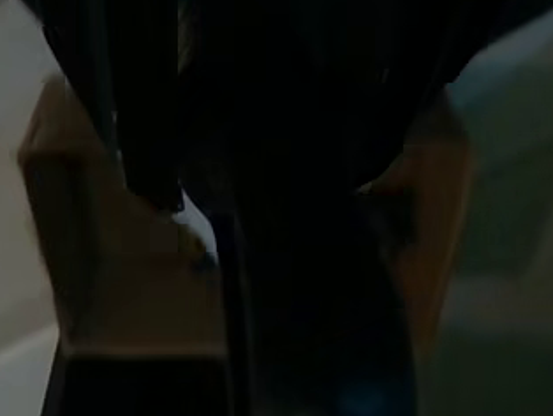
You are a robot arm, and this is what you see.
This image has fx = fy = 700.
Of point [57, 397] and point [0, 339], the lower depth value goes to point [57, 397].
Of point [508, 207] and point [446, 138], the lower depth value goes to point [446, 138].
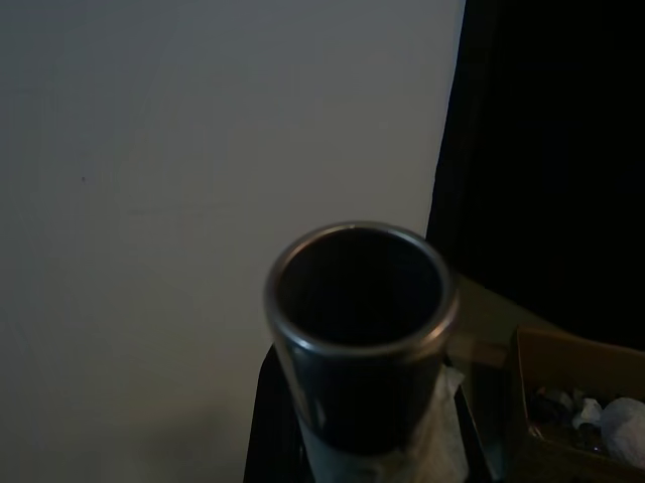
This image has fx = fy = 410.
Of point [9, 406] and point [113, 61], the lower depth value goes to point [113, 61].
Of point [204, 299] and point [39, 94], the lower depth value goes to point [39, 94].
